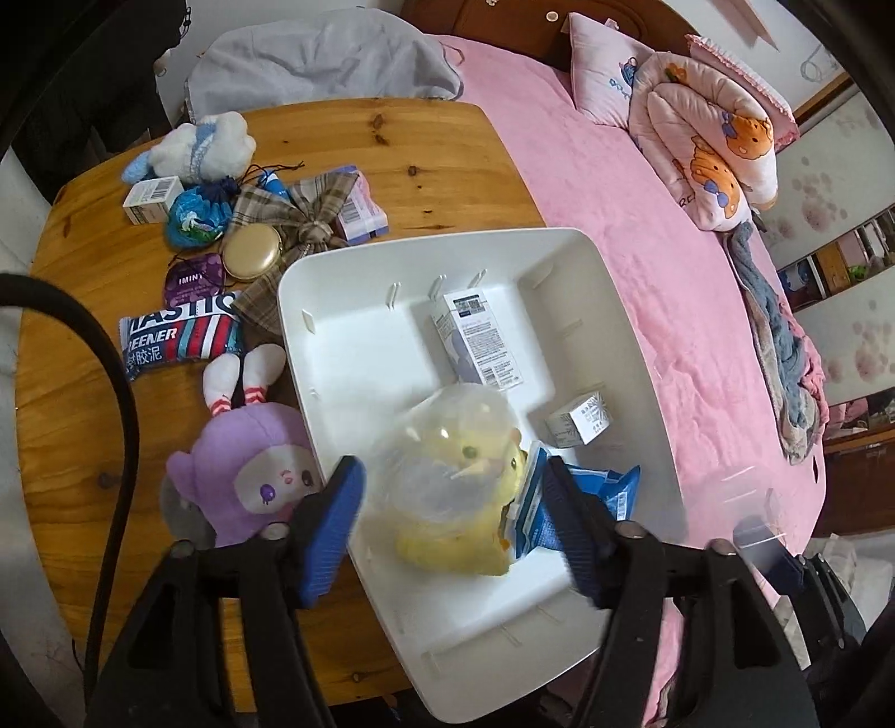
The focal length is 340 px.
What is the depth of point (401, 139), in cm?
32.2
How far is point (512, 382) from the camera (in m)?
0.248
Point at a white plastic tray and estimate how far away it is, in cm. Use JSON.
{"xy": [474, 643], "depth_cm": 21.4}
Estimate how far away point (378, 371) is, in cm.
25.4
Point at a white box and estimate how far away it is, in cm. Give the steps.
Location: (480, 357)
Endpoints: (448, 354), (499, 331)
Size in pixels = √((499 - 448)² + (354 - 331)²) = 56 px
Physical size ≈ 4.3 cm
Distance = focal length × physical size / size in pixels = 340 × 4.3 / 56 = 26.1 cm
